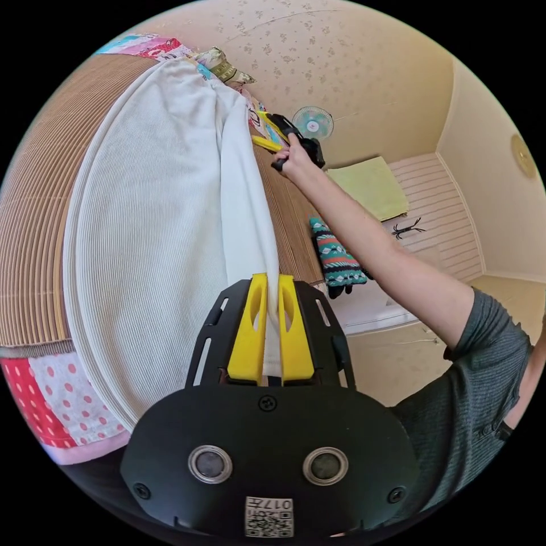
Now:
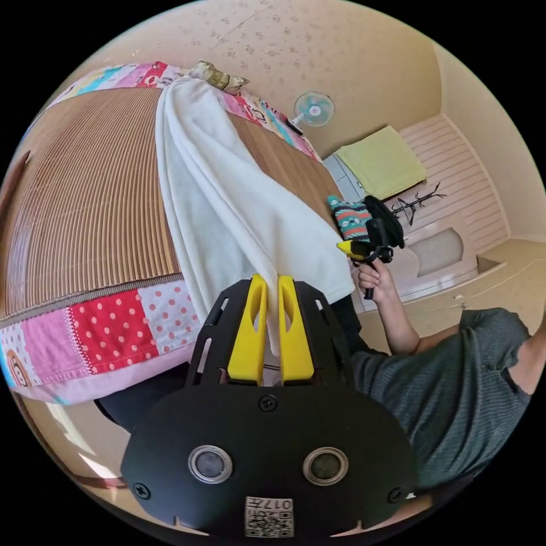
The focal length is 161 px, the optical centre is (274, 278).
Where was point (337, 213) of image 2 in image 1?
[319, 238]
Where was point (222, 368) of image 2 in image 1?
on the gripper
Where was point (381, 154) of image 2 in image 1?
[366, 182]
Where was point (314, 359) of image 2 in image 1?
on the gripper
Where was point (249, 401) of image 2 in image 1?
on the gripper
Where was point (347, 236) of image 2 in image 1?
[326, 264]
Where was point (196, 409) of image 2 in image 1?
on the gripper
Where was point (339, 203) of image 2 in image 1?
[323, 227]
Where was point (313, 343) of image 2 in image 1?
on the gripper
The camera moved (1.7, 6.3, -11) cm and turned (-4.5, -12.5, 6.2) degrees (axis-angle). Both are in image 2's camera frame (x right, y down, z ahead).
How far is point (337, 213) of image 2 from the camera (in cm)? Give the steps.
In image 1: (319, 238)
Lens distortion: too large to triangulate
Depth ≈ 87.1 cm
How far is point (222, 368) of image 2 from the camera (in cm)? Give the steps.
In image 1: it moves with the camera, so can't triangulate
Depth ≈ 6.3 cm
